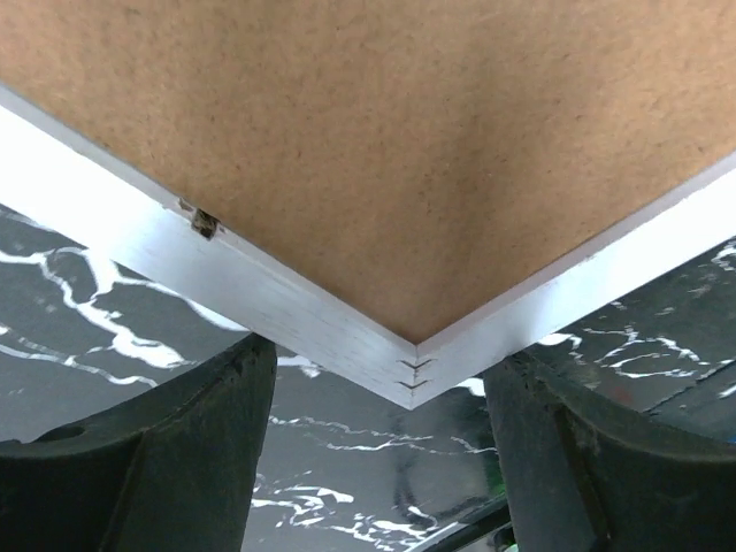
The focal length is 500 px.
The surface at (144, 515) is at a depth of 0.07 metres.
The surface at (482, 520) lies at roughly 0.29 metres from the camera.
A string stretched from the surface at (420, 255) to the surface at (245, 487) would measure 0.07 metres.
Weighing the surface at (690, 140) against the surface at (684, 340) for camera distance, the nearer is the surface at (690, 140).
